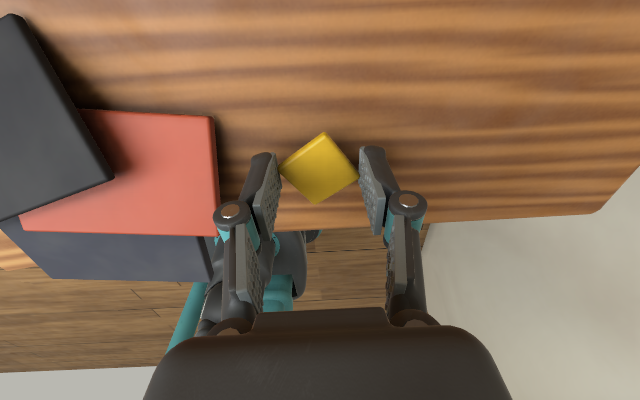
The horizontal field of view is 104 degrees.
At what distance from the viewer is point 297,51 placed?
12.6cm

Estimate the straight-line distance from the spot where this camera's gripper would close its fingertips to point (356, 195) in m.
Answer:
0.060

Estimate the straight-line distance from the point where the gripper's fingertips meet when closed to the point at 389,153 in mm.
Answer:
58

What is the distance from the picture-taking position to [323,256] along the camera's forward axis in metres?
1.380

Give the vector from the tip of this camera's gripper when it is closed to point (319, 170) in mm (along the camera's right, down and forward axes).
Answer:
(0, -6, 5)

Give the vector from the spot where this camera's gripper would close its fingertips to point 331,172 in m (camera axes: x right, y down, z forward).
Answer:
(0.007, -0.005, 0.006)

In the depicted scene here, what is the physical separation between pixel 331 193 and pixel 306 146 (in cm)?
3.4

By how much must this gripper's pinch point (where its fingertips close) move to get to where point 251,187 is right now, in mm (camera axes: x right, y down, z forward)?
(-31, 4, -22)

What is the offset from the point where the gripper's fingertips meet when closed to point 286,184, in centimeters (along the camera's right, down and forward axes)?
(-2.4, -0.1, 4.4)

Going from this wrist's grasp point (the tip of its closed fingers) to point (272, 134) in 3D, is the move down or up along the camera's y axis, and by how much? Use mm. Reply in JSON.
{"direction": "up", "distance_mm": 30}

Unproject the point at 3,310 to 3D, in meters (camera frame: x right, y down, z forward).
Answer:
(-2.131, 0.744, 1.699)

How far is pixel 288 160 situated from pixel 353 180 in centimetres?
3.9

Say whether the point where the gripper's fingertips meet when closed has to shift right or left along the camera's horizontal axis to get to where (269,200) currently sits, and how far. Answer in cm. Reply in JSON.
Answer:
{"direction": "left", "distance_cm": 2.3}

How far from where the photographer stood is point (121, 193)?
0.151 metres

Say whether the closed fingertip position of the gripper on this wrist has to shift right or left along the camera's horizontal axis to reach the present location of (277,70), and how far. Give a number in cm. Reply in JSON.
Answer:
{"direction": "left", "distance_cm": 2.2}

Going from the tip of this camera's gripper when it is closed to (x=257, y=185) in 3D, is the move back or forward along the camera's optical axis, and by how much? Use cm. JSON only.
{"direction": "back", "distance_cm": 2.1}

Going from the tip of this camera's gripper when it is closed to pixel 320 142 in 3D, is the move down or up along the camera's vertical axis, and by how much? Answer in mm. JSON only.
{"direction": "up", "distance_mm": 19}

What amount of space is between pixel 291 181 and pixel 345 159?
0.033m

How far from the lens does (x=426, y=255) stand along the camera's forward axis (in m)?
1.298

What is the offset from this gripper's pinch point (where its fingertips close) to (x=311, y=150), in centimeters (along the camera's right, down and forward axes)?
(-0.4, -1.6, -0.4)
